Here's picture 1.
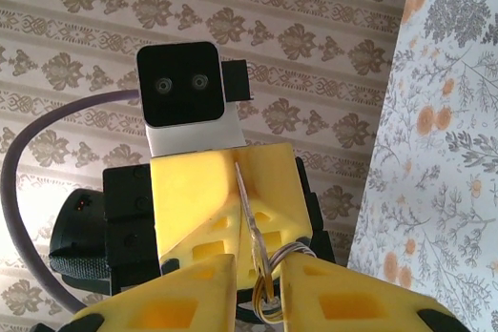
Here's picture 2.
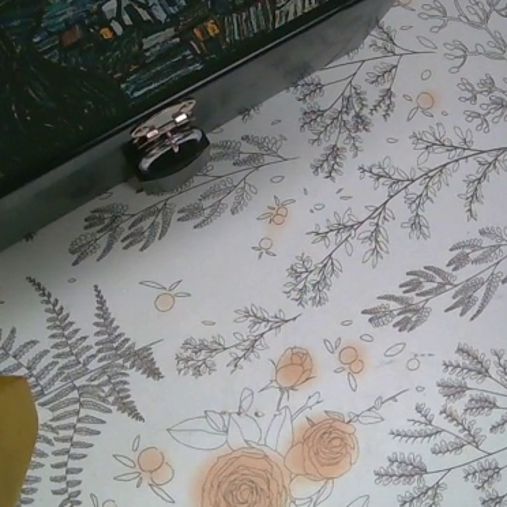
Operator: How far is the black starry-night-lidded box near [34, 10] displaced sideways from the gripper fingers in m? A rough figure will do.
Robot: left 0.07
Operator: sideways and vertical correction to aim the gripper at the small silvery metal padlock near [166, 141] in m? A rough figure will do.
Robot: left 0.04; up 0.01
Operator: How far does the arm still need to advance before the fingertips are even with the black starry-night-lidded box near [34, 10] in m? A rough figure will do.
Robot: 0.10
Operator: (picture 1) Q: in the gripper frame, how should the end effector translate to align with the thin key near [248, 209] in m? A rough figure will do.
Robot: left 0.00; up 0.01
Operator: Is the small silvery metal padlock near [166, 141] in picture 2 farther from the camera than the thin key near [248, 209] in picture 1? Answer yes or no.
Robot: yes
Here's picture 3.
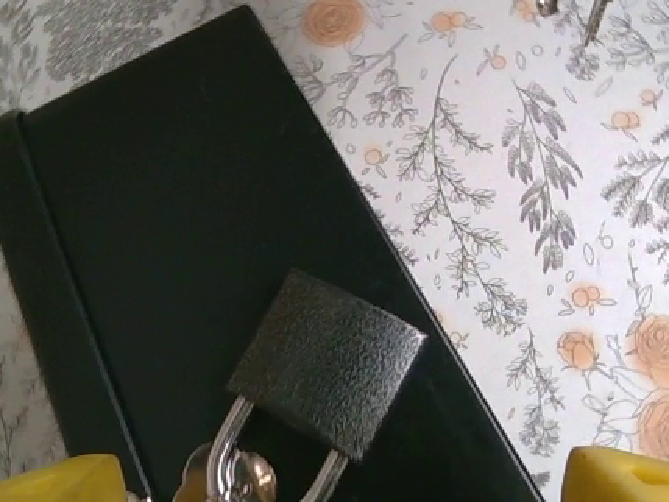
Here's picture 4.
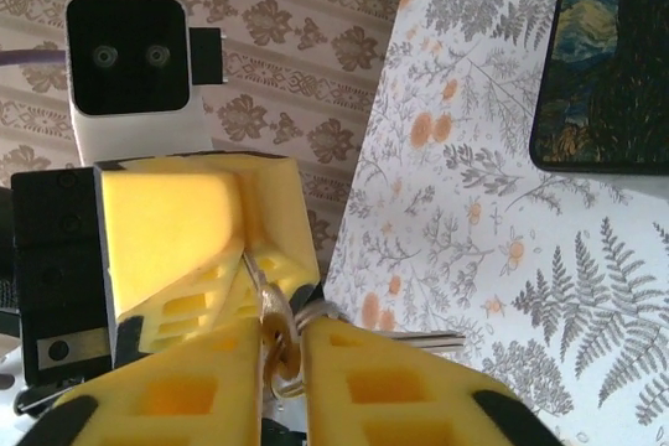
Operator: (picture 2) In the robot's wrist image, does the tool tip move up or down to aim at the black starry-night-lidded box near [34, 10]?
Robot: up
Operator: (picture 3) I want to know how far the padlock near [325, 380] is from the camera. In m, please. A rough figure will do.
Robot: 0.12
